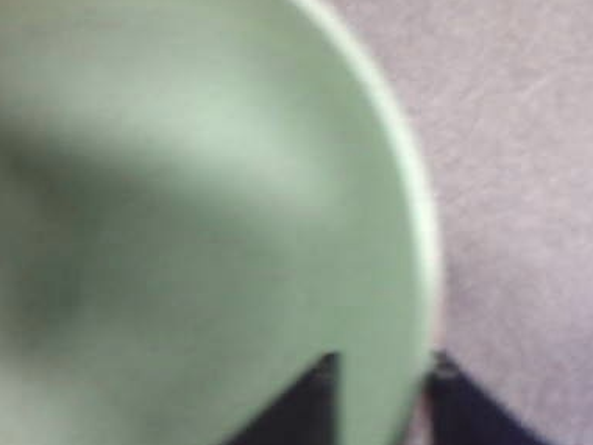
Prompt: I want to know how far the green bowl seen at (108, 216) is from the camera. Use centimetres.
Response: Somewhere near 20.7 centimetres.

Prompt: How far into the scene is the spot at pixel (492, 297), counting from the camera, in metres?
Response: I'd estimate 0.246 metres.

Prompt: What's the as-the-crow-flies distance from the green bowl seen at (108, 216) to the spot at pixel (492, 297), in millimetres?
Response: Close to 131 millimetres.

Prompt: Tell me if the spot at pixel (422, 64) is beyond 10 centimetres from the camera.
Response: yes

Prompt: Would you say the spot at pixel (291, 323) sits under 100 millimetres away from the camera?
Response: no

